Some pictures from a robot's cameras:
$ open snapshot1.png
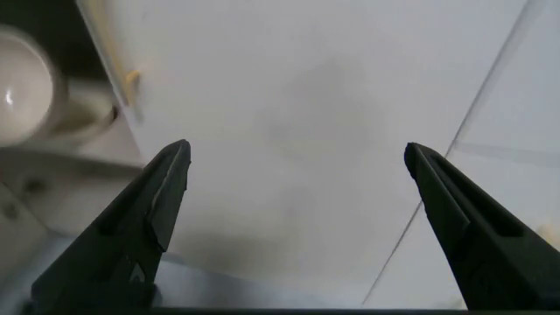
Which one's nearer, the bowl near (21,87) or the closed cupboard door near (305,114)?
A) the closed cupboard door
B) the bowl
A)
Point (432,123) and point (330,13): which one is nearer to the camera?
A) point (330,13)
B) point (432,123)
A)
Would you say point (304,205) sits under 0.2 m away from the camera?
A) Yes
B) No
B)
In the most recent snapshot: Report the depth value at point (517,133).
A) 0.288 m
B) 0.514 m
A)
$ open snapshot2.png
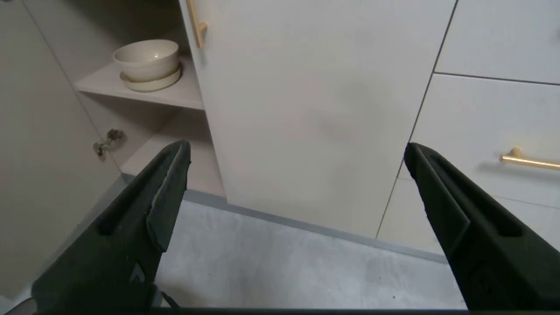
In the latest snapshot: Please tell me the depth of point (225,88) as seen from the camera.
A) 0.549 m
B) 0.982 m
A)
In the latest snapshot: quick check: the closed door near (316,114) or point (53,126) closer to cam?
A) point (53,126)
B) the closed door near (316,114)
B)
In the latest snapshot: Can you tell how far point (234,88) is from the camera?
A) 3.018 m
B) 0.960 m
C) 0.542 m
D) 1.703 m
C)
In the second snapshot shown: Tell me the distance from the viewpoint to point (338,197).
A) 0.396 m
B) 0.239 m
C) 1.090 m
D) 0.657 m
D)
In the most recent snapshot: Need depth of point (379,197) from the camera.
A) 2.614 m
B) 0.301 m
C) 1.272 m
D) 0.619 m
D)
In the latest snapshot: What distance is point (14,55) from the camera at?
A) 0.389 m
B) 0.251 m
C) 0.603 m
C)
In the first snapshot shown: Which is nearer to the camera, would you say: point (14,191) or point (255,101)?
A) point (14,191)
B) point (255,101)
B)
